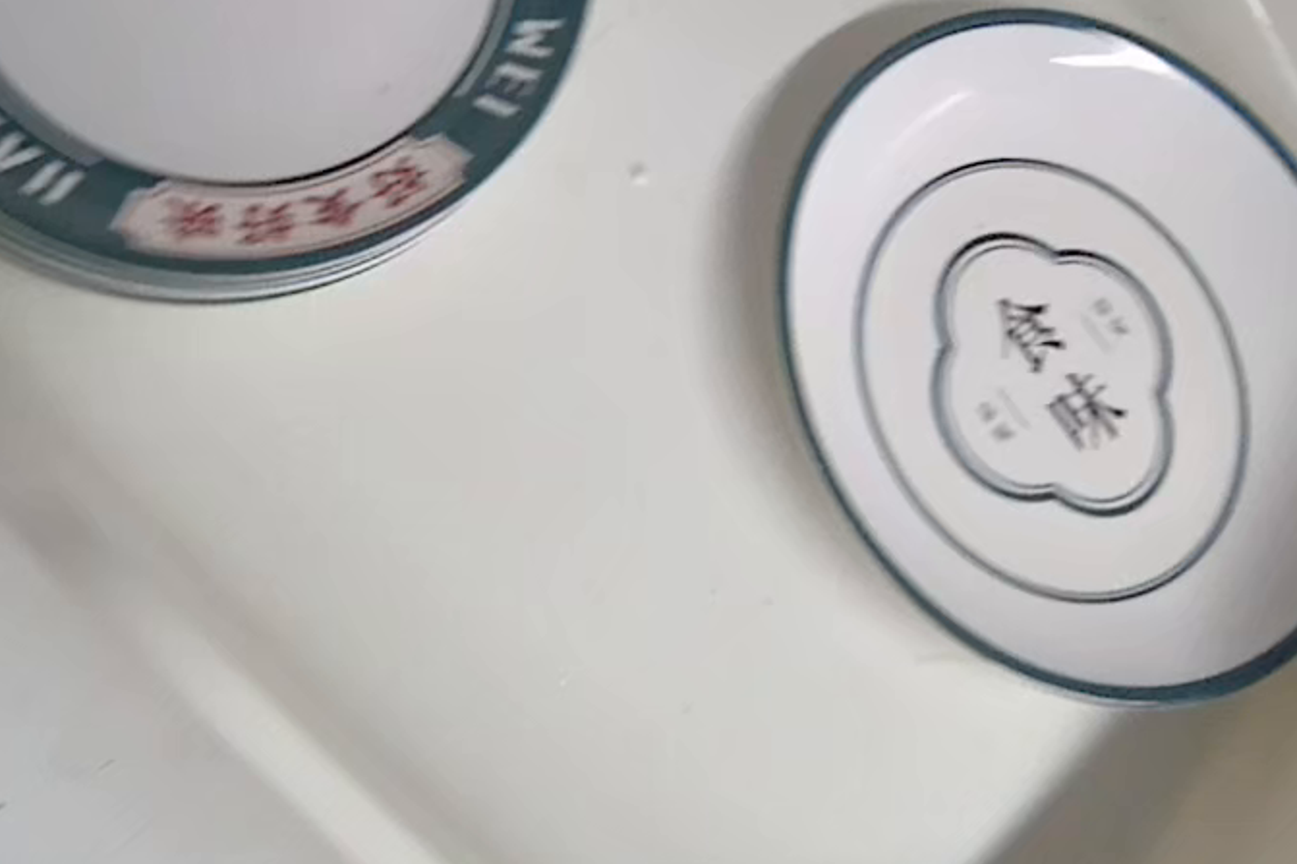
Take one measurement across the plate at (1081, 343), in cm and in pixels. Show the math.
Physical size ≈ 18.0 cm
Edges: (887, 54), (1281, 662)
Size in pixels = √((1281 − 887)² + (662 − 54)²) = 724 px
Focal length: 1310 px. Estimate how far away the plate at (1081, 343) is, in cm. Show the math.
Distance from the camera = focal length × physical size ÷ size in pixels = 1310 × 18.0 ÷ 724 = 32.6 cm
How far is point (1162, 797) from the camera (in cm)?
33.2
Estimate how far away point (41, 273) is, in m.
0.303
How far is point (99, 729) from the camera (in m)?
0.286
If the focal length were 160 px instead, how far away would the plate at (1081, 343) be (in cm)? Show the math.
Distance from the camera = focal length × physical size ÷ size in pixels = 160 × 18.0 ÷ 724 = 4.0 cm
